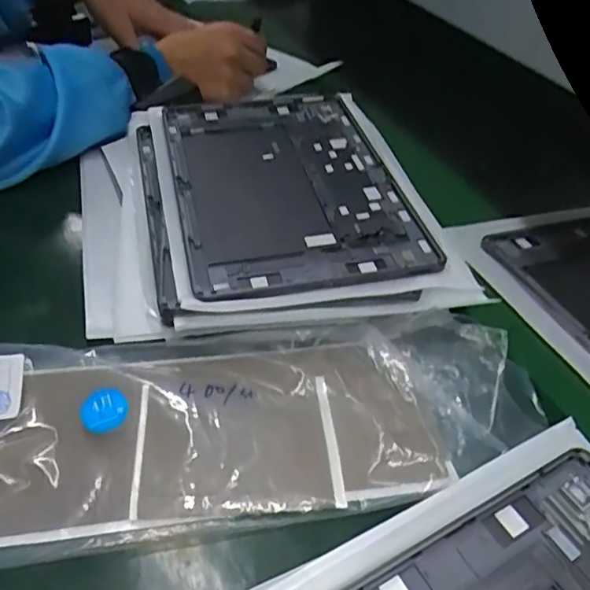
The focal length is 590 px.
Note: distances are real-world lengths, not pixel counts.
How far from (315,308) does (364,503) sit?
11.5 cm

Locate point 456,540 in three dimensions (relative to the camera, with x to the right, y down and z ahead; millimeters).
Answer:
(74, 113, 272)

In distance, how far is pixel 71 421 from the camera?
325 millimetres

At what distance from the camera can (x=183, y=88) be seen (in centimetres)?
57.5

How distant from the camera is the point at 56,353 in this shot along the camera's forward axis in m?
0.357

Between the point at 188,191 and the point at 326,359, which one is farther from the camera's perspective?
the point at 188,191

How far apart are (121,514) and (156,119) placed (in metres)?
0.355

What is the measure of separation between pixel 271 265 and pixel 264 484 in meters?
0.143

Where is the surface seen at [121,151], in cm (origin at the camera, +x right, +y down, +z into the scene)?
(-15.6, -12.9, 53.3)

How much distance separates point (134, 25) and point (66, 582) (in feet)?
2.127

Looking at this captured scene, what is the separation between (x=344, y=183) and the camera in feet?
1.542

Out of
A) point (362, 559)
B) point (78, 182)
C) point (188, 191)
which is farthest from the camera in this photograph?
point (78, 182)

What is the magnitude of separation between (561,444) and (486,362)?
6.4cm

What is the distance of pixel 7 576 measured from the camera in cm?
27.1

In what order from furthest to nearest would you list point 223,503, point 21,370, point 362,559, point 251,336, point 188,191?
point 188,191 > point 251,336 > point 21,370 > point 223,503 > point 362,559

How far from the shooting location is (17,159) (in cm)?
50.8

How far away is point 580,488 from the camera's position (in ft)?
0.956

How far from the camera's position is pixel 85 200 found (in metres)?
0.496

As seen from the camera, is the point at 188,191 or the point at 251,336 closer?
the point at 251,336

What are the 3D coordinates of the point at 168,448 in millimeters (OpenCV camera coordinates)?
(-66, 80, 309)

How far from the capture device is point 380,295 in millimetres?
371

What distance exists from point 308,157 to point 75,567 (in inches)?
13.43

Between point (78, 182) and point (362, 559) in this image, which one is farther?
point (78, 182)
